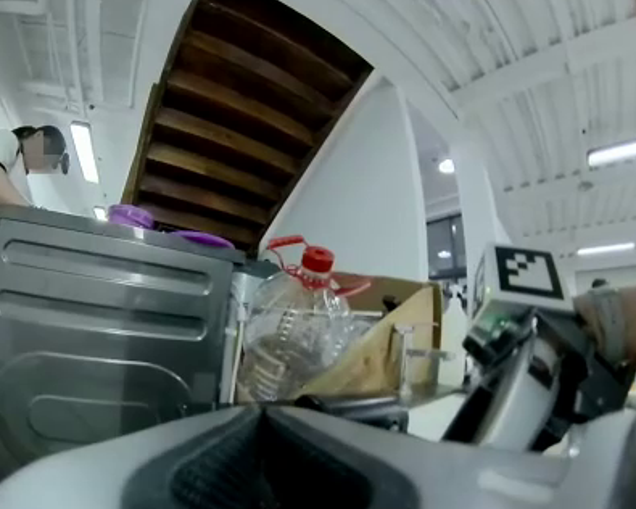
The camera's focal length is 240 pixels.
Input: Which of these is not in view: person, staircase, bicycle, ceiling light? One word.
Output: Bicycle
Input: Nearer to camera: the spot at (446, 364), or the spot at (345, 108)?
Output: the spot at (446, 364)
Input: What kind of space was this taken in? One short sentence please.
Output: It's a white-walled indoor space with ceiling lights and a staircase overhead.
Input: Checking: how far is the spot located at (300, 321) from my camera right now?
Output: 45.9 cm
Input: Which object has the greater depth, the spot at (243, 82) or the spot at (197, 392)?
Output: the spot at (243, 82)
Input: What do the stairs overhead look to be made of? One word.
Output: Wood
